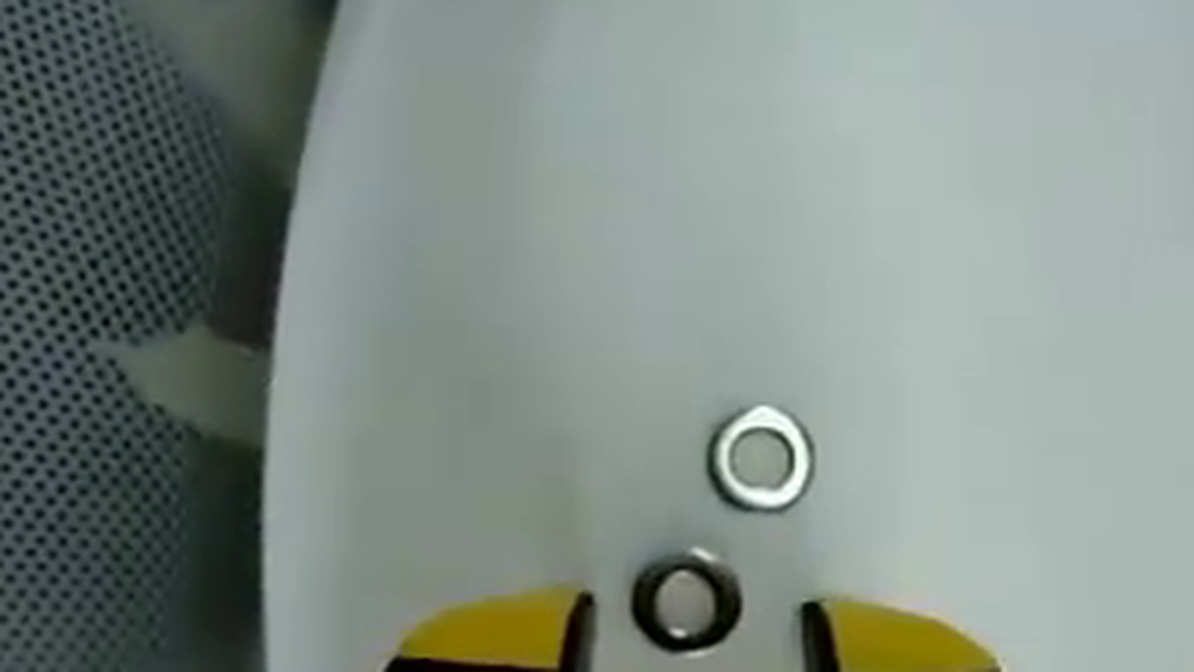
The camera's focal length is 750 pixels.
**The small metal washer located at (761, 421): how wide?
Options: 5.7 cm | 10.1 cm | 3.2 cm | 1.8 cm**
1.8 cm

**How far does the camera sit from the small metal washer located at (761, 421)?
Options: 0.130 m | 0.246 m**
0.130 m

